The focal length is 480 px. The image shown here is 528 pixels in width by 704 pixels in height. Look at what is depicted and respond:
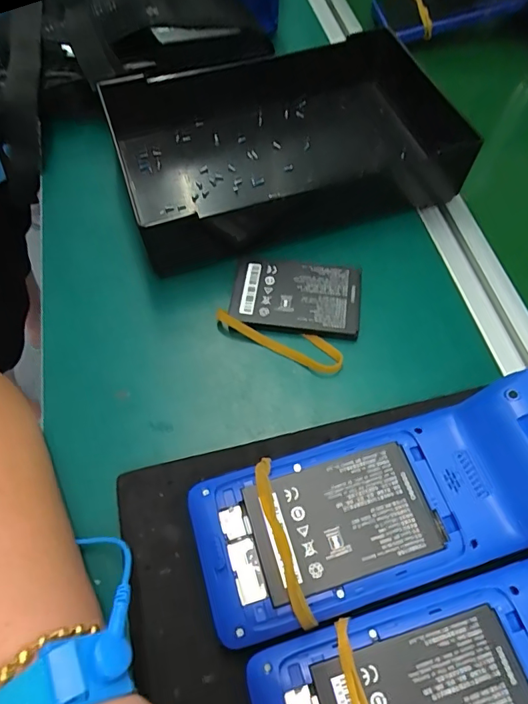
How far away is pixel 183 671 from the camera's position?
0.231 meters

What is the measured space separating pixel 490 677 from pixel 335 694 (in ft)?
0.225

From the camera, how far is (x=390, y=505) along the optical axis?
0.249 m

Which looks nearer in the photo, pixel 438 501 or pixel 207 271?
pixel 438 501

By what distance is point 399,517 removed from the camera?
24.6 centimetres

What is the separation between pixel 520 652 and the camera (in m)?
0.217

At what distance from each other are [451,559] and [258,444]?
0.118 meters

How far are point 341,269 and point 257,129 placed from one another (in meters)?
0.173

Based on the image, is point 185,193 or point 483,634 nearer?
point 483,634

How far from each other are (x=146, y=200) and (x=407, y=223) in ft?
0.704

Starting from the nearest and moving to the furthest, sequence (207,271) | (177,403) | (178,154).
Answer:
(177,403), (207,271), (178,154)

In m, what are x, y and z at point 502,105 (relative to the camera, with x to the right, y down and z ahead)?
(0.447, -0.463, 0.905)

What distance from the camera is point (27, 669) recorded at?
182 mm

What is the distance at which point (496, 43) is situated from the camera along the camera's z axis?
0.614 meters

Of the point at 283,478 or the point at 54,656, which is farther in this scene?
the point at 283,478

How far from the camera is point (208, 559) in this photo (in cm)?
23.6

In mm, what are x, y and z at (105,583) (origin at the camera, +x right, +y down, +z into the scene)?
(-86, 125, 262)

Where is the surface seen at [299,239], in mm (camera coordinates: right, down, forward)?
(27, -86, 368)

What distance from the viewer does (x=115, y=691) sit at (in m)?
0.187

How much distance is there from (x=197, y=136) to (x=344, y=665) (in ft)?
1.337

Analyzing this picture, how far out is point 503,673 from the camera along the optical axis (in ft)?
0.700

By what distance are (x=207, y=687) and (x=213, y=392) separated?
15.8 cm

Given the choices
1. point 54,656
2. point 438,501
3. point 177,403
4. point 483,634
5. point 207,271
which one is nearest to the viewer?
point 54,656
